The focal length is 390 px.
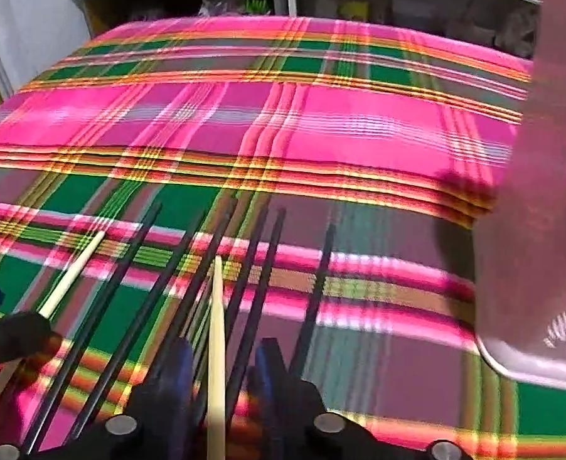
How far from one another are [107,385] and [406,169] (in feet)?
0.669

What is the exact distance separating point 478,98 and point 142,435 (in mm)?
357

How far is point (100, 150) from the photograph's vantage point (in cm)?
25.7

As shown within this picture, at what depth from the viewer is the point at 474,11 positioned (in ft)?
3.759

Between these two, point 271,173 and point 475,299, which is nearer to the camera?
point 475,299

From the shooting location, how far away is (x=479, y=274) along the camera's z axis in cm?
17.1

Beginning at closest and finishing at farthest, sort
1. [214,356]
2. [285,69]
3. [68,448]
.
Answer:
[68,448], [214,356], [285,69]

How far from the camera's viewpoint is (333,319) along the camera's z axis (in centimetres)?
16.3

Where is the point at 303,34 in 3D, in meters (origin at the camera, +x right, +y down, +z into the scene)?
(0.031, -0.231, 0.418)

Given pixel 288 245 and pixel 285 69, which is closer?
pixel 288 245

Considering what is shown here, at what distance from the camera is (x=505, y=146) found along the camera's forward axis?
255 mm

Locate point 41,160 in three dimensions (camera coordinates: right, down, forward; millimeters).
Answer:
(-186, -58, 257)

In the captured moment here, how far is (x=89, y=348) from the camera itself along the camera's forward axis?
0.153 metres

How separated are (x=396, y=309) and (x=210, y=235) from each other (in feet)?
0.329

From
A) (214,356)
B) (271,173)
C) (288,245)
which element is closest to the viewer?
(214,356)

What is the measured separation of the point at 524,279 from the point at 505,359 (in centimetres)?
4.3

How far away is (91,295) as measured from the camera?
0.568 feet

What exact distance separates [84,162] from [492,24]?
4.926 feet

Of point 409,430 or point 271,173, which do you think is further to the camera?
point 271,173

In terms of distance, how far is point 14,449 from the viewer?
0.055 meters

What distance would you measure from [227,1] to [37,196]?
112.3 cm

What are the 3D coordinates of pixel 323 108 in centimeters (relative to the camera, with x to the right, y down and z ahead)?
(3.3, -9.2, 28.3)

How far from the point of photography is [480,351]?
0.486ft
